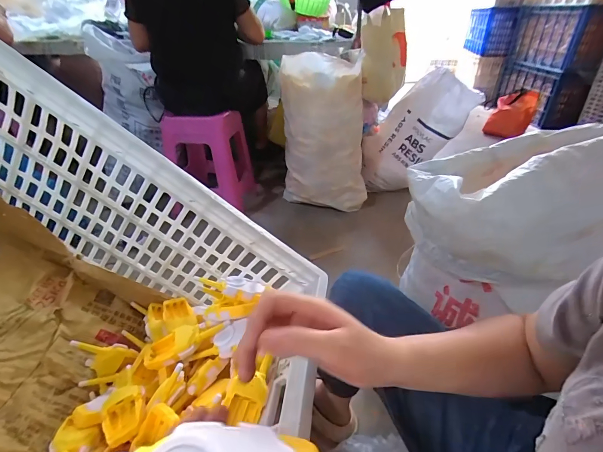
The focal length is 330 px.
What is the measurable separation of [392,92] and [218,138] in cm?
89.3

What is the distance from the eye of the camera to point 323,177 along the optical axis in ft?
4.70

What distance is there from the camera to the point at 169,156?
1.55 m

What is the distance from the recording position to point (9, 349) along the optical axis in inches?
24.74

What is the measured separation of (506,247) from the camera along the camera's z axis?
47.2 centimetres

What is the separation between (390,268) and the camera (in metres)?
1.31

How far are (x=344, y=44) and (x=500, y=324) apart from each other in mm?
1456

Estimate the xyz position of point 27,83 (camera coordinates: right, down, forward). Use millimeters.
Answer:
(-480, -249, 570)

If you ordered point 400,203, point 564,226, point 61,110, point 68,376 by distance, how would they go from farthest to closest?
point 400,203
point 68,376
point 61,110
point 564,226

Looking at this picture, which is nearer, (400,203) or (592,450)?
(592,450)

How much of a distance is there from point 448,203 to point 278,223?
1.16m

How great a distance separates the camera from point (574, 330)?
0.830ft

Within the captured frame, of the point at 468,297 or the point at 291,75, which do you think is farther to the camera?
the point at 291,75

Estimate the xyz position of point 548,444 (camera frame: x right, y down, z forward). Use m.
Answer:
(0.161, 0.143, 0.213)

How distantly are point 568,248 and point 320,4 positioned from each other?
2.04m

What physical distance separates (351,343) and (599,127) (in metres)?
0.67

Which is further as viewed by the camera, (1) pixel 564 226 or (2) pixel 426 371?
(1) pixel 564 226

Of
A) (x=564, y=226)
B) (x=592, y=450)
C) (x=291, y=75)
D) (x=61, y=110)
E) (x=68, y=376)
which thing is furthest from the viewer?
(x=291, y=75)

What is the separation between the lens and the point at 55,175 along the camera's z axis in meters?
0.68

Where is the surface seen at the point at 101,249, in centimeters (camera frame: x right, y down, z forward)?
(-47.2, 5.6, 76.7)

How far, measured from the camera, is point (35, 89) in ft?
1.88

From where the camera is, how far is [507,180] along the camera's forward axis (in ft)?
1.49

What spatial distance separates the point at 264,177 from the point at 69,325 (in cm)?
121.2
